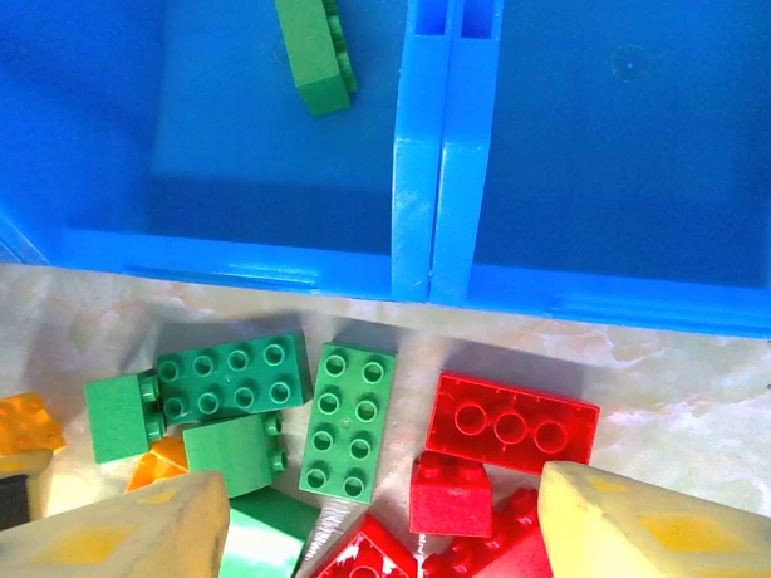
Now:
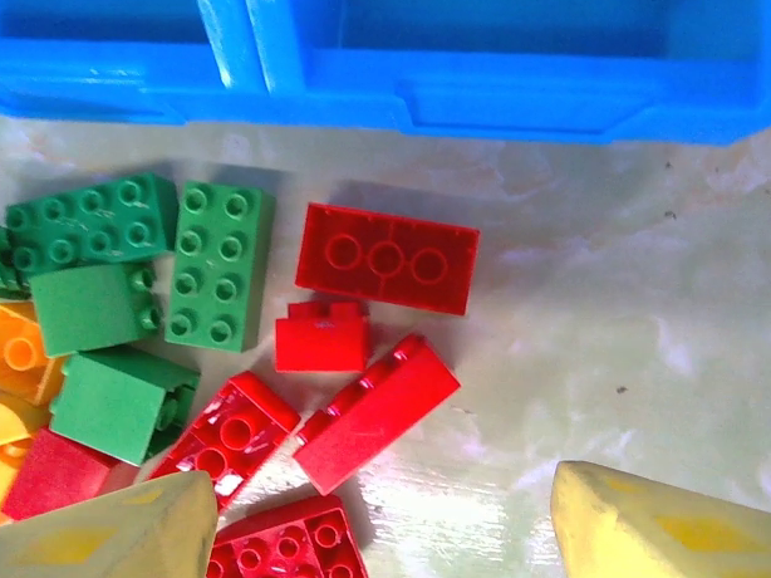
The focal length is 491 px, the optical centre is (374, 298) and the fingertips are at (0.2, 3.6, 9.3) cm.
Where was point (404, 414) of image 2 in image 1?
out of view
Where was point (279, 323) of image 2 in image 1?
[412, 484]
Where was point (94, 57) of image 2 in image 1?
[268, 256]
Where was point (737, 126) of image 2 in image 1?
out of view
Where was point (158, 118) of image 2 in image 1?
[306, 290]
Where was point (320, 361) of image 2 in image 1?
[452, 524]
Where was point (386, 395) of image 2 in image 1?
[513, 560]
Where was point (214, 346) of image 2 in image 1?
[346, 497]
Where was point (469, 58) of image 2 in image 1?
[613, 281]
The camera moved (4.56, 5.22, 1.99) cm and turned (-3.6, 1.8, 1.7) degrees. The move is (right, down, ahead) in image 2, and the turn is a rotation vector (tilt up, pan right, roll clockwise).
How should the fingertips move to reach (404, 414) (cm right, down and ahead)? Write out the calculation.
Match in image 1: out of view, so can't triangulate
Depth by eye ≈ 17.1 cm
Right of the camera = (x - centre x) × depth / focal length = (404 - 374) × 17.1 / 491 = 1.0 cm
Down from the camera = (y - centre y) × depth / focal length = (414 - 298) × 17.1 / 491 = 4.0 cm
Offset = (right, down, depth) - fingertips = (1.0, 4.0, 17.1) - (0.2, 3.6, 9.3) = (0.8, 0.4, 7.8) cm
Would the fingertips close on that exact spot? no
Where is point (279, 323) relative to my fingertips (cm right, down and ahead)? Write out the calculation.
Match in image 1: (412, 484)
Lens distortion: small
Without the rotation = (412, 484) rotated by (3.6, -1.8, -1.7) degrees = (401, 448)
Shift in y = 448 - 323 = 125 px
Pixels from centre = 448 - 298 = 150 px
Depth = (focal length × move down - pixels from centre × move ahead) / shift = (491 × 5.22 - 150 × 1.99) / 125 = (2563.02 - 298.5) / 125 = 2264.52 / 125 = 18.1 cm
Right of the camera = (x - centre x) × depth / focal length = (279 - 374) × 18.1 / 491 = -3.5 cm
Down from the camera = (y - centre y) × depth / focal length = (323 - 298) × 18.1 / 491 = 0.9 cm
Offset = (right, down, depth) - fingertips = (-3.5, 0.9, 18.1) - (0.2, 3.6, 9.3) = (-3.7, -2.7, 8.8) cm
Would the fingertips close on that exact spot? no
